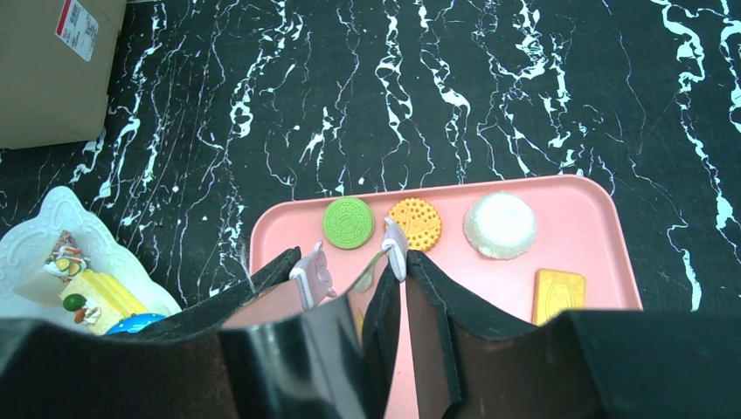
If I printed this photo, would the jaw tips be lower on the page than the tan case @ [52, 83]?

Yes.

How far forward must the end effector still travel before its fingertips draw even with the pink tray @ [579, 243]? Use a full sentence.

Along where the gripper points, the separation between its tips and the pink tray @ [579, 243] is 0.093 m.

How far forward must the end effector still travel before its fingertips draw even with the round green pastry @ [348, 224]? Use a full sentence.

Along where the gripper points, the separation between its tips and the round green pastry @ [348, 224] is 0.120 m.

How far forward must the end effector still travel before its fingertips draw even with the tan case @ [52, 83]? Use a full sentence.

Along where the gripper points, the separation between its tips and the tan case @ [52, 83] is 0.233 m.

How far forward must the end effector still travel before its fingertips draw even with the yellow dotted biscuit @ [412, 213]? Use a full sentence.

Along where the gripper points, the separation between its tips and the yellow dotted biscuit @ [412, 213] is 0.124 m.

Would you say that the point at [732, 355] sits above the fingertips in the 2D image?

No.

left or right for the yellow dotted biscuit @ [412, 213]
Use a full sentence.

The yellow dotted biscuit @ [412, 213] is positioned to the gripper's right.

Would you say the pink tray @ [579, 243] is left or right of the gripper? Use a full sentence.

Aligning the TCP with the pink tray @ [579, 243] requires a shift to the right.

